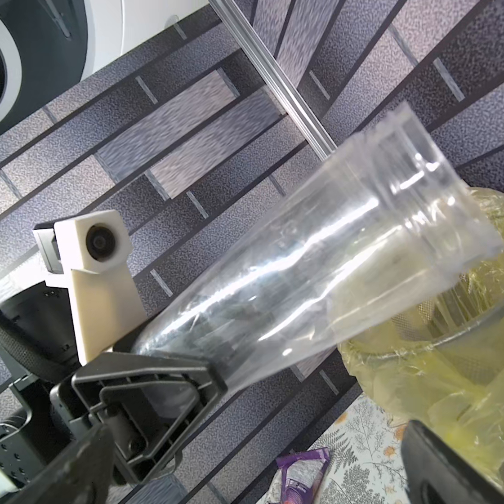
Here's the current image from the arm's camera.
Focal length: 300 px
Need to know: does aligning with the yellow bag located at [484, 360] require a leftward move of the jaws? Yes or no?

No.

Report the distance the yellow bag lies ahead of the fingertips along the gripper's heading. Give it in cm.

12.3

